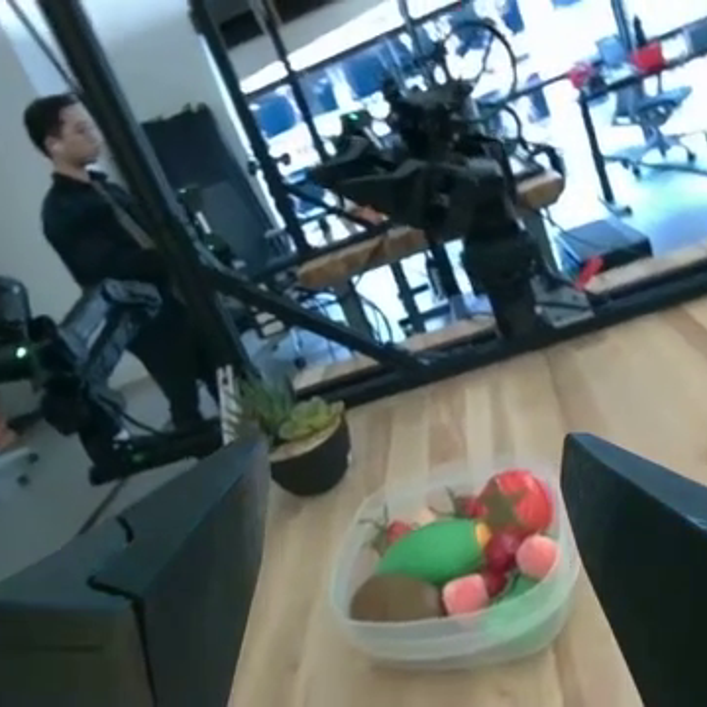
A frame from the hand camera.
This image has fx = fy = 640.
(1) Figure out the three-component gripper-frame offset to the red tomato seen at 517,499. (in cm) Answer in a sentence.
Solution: The TCP reaches the red tomato seen at 517,499 after a tool-frame translation of 8.9 centimeters to the right, 19.7 centimeters down and 28.3 centimeters forward.
